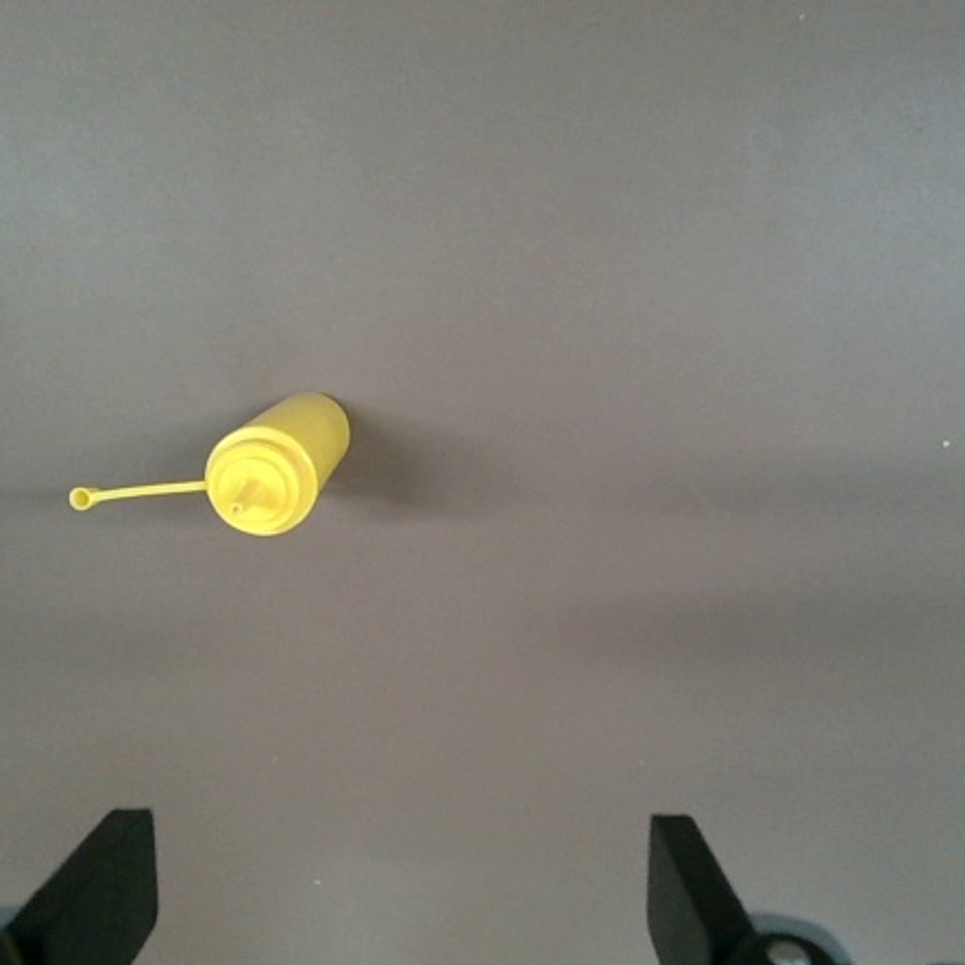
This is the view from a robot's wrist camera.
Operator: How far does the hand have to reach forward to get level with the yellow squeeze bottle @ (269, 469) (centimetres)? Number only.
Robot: 19.2
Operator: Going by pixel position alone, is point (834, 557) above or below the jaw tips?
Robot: above
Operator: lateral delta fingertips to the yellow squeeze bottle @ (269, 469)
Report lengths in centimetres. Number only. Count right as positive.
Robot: -6.8
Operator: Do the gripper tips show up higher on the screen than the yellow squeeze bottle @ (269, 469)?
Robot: no
